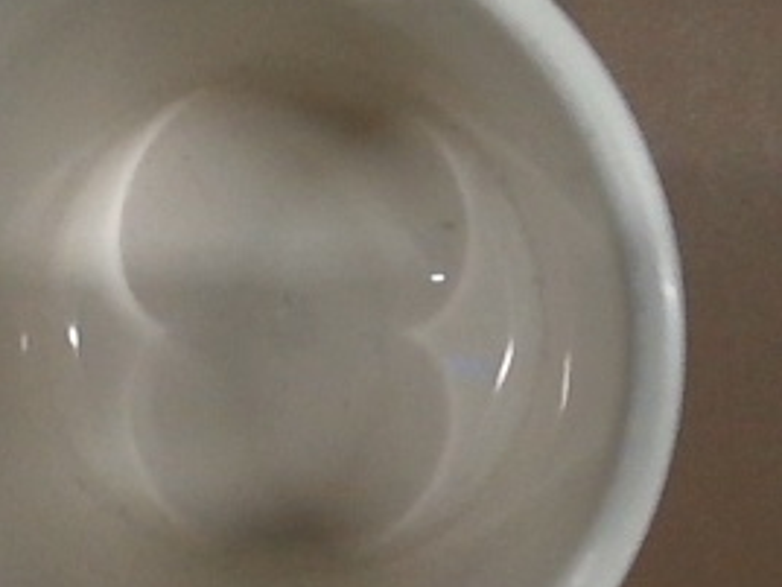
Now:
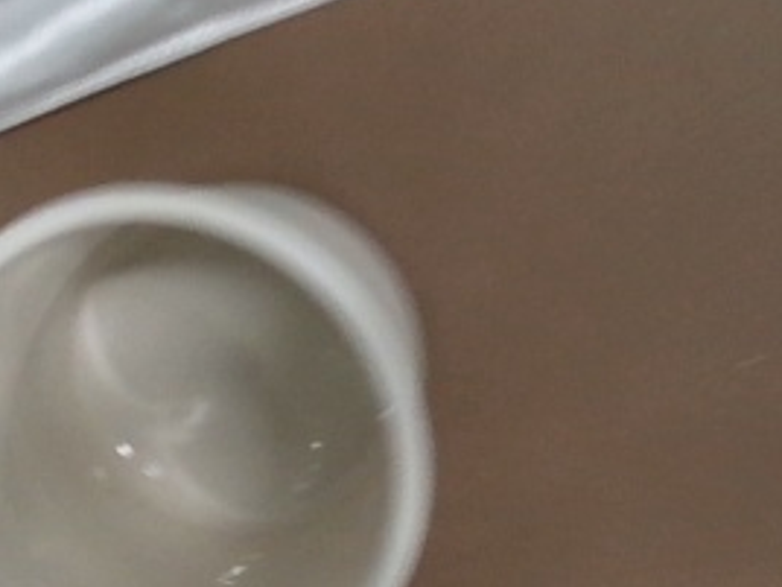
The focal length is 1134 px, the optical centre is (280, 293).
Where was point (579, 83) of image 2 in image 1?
out of view
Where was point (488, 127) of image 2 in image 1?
out of view
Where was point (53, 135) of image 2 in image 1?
out of view
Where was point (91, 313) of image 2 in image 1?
out of view
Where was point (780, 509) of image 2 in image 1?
out of view
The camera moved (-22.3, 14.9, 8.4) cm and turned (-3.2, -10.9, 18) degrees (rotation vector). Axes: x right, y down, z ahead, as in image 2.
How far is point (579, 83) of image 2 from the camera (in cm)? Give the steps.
Match in image 1: out of view, so can't triangulate
Depth ≈ 25.6 cm
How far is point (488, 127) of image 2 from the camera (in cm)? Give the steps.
Match in image 1: out of view, so can't triangulate
Depth ≈ 26.1 cm
